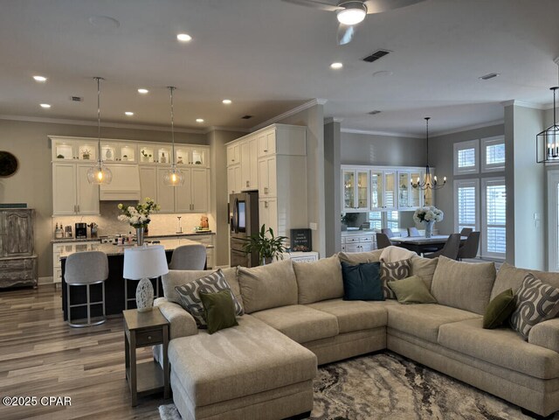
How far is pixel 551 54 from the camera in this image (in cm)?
452

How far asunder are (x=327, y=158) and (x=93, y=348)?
565cm

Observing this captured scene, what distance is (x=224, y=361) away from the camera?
2.61m

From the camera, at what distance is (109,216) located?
26.6 ft

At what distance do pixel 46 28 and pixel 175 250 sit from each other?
293 cm

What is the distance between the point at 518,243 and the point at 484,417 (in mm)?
5051

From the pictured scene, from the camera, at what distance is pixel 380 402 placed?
2986 millimetres

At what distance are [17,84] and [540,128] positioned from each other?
28.2 feet

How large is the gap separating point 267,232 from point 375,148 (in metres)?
4.50

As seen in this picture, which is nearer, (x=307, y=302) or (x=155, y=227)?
(x=307, y=302)

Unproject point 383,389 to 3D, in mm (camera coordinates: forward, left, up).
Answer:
(3182, -853, -1467)

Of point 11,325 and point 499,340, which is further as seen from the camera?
point 11,325

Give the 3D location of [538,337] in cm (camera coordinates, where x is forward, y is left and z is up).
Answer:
(284, -189, -93)

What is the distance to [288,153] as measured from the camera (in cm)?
654

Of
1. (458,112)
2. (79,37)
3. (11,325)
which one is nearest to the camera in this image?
(79,37)

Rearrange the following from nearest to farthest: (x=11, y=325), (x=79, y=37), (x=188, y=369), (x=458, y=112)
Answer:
(x=188, y=369) < (x=79, y=37) < (x=11, y=325) < (x=458, y=112)

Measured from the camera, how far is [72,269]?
4.86 metres

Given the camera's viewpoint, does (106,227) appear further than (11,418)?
Yes

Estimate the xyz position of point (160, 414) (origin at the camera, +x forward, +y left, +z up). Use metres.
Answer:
(2.84, 0.87, -1.49)

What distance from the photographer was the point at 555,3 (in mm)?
3307

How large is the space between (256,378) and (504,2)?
359 centimetres

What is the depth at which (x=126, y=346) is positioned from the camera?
3449 millimetres

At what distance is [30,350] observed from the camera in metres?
4.16
